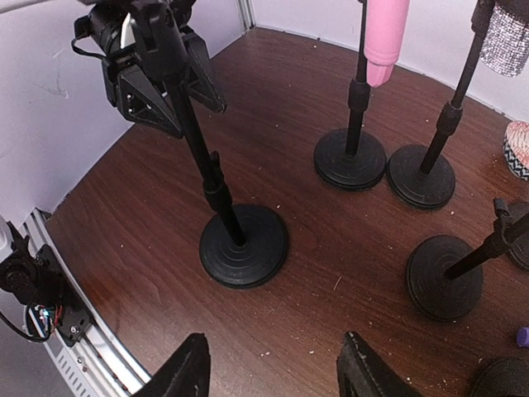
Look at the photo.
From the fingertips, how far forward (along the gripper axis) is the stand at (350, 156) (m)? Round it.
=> About 0.31 m.
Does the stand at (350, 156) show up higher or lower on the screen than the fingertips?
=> Higher.
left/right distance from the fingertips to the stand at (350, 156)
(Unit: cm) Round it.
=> 11 cm to the right.
